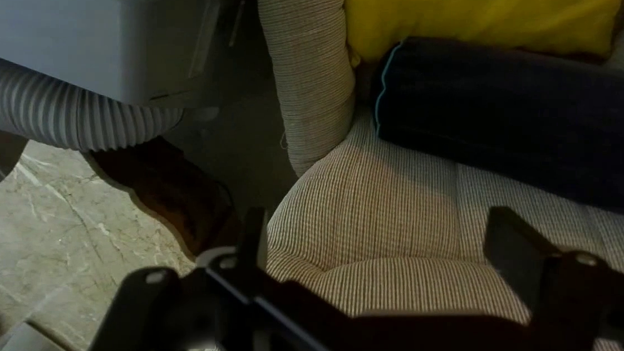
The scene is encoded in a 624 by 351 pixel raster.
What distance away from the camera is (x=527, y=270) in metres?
0.134

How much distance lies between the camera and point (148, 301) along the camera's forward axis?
0.320 ft

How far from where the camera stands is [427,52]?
0.568 m

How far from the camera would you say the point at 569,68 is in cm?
51.1

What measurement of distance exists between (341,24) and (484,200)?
323mm

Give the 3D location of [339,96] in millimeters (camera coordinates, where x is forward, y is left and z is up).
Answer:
(612, -41, 119)

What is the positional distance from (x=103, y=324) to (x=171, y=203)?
764mm

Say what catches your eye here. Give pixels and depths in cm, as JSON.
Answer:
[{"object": "armchair", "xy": [388, 205], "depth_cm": 55.0}, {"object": "black oblong pencil case", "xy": [510, 116], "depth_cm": 54.0}]

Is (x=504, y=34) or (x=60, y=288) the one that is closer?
(x=504, y=34)

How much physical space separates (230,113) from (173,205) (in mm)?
495

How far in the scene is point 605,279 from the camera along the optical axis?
110mm

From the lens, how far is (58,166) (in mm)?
729

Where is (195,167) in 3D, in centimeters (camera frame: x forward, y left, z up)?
(98.0, 28.2, 2.0)

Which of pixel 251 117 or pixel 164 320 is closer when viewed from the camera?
pixel 164 320

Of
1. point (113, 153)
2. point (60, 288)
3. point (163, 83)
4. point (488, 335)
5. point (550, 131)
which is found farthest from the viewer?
point (60, 288)

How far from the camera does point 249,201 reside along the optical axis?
1.350m

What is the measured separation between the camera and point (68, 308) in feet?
2.838

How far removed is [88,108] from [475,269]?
0.575 m
